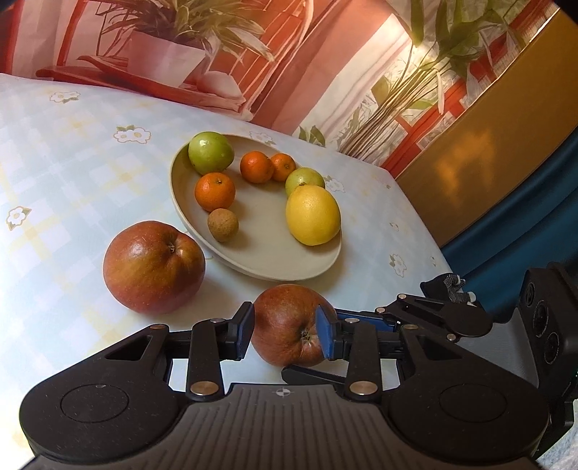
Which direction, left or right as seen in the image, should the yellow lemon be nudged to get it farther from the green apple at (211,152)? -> Right.
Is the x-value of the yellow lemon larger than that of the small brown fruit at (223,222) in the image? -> Yes.
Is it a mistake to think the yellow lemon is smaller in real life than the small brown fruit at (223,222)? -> Yes.
